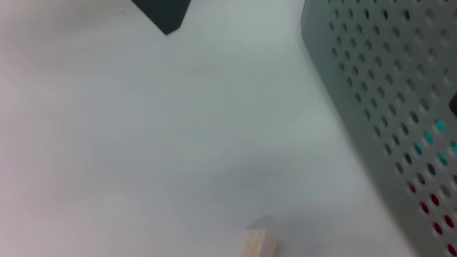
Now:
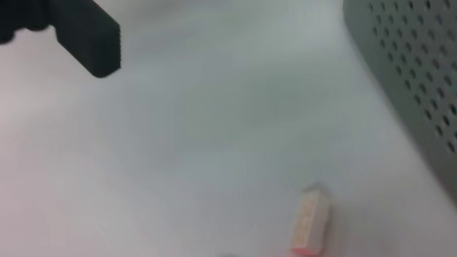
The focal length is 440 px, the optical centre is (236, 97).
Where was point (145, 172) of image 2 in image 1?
[64, 200]
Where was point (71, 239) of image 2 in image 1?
out of view
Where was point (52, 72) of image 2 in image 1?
out of view
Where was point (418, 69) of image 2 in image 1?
[380, 98]
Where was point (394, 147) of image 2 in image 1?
[348, 177]
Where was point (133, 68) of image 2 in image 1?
[59, 72]
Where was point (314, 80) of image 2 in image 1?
[266, 97]
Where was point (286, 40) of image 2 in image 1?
[237, 50]
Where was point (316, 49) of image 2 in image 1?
[270, 63]
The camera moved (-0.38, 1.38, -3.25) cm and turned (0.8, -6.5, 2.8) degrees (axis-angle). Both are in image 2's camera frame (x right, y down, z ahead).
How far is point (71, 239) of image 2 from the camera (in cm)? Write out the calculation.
Match in image 1: out of view, so can't triangulate
Depth: about 25.1 cm
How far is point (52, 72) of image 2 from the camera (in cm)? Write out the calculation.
Match in image 1: out of view, so can't triangulate
Depth: about 31.5 cm
